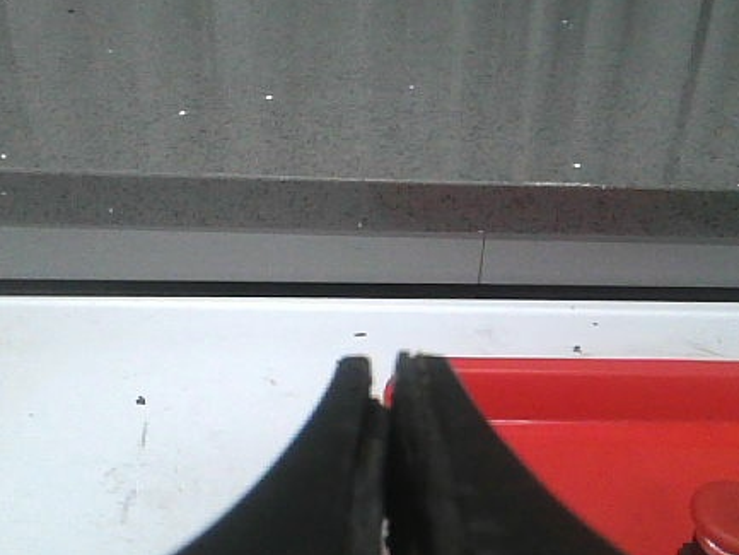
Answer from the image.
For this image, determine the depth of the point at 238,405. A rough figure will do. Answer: approximately 51 cm
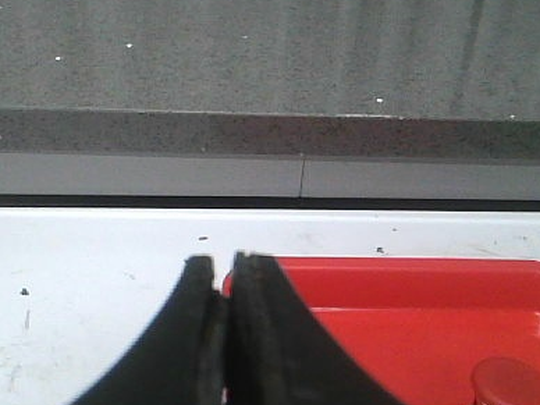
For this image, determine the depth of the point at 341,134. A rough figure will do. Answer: approximately 57 cm
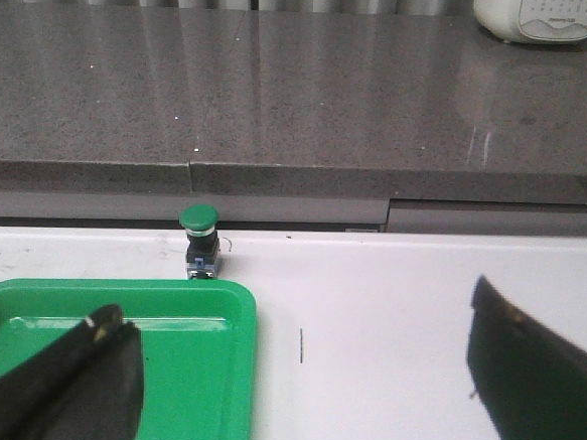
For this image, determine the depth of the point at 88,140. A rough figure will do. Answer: approximately 57 cm
